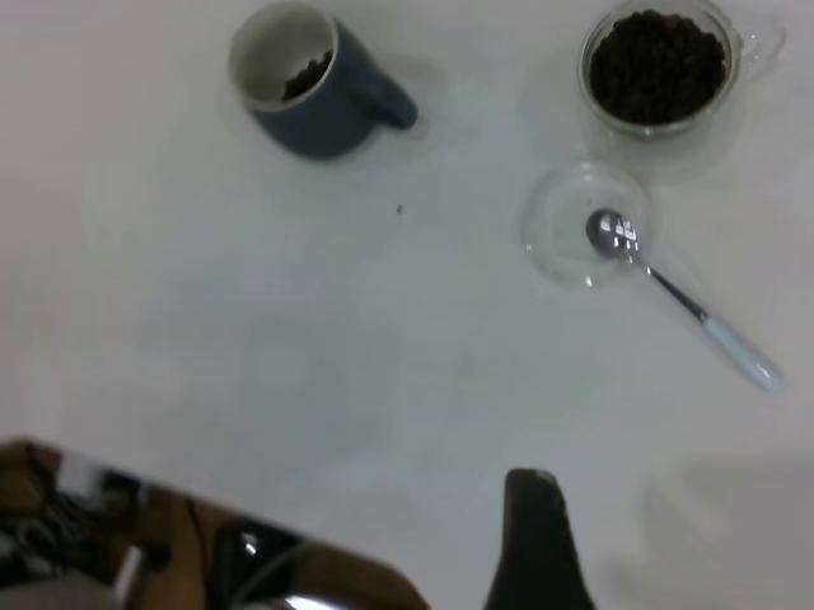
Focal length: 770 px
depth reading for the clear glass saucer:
0.517 metres
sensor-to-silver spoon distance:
0.504 metres
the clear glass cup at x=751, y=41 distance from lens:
0.502 metres
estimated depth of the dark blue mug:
0.529 metres
